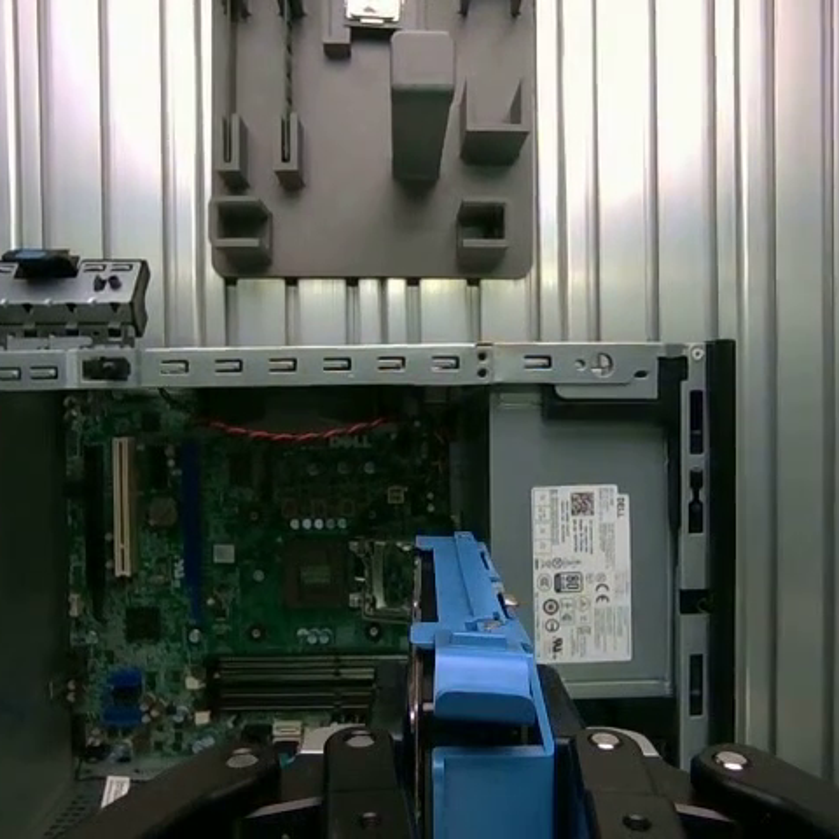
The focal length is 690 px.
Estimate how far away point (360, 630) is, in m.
0.438
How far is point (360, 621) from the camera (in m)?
0.438
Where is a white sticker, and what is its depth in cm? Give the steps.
Pixel: (582, 523)
Endpoints: (580, 487), (583, 662)
Span in the image = sqrt((583 - 580)^2 + (662 - 487)^2) = 175 px
Real span ≈ 7.6 cm
Distance from the camera = focal length * real span / span in the image = 690 * 7.6 / 175 = 30.0 cm
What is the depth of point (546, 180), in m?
0.451
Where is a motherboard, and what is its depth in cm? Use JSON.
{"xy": [240, 572], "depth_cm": 43.6}
